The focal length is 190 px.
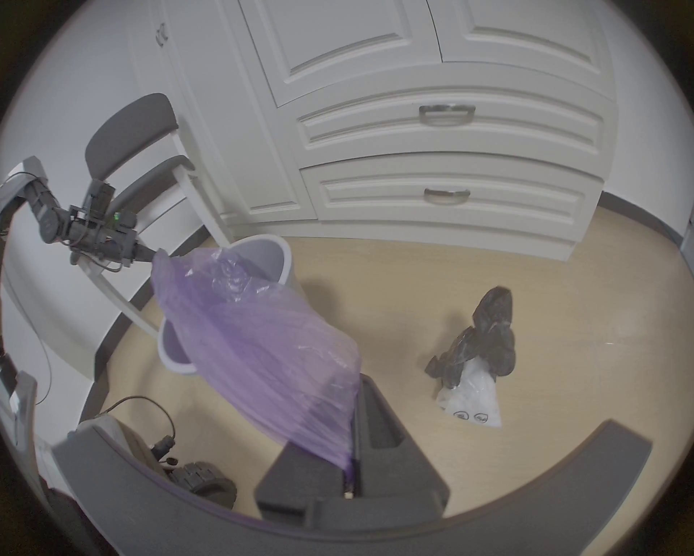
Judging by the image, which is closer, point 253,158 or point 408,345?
point 408,345

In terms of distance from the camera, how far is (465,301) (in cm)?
37.5

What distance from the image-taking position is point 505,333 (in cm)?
16.8

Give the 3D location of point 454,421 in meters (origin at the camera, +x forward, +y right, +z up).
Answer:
(0.230, 0.172, -0.229)

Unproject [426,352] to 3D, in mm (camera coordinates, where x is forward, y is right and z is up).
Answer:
(326, 151, -140)

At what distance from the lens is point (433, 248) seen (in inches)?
20.16

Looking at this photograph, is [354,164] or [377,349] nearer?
[377,349]

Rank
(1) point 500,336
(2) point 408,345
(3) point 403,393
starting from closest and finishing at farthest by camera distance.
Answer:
(1) point 500,336 → (3) point 403,393 → (2) point 408,345

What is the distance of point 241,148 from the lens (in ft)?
1.620

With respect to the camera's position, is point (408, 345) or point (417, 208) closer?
point (408, 345)

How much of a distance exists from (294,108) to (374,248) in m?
0.450

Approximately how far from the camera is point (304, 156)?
0.455 metres

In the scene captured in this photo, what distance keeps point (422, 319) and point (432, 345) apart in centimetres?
6.1

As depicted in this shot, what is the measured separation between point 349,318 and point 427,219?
1.073 ft

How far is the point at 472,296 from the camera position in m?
0.377

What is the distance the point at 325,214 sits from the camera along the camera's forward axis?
0.596 metres

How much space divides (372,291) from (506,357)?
32.7 centimetres

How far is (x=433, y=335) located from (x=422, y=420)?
0.524 feet

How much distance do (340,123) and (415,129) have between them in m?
0.170

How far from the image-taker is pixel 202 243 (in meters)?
1.063

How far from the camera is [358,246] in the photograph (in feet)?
1.982

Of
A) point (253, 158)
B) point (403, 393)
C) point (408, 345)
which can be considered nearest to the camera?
point (403, 393)

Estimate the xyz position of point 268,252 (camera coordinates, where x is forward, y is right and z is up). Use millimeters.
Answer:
(291, -128, 43)
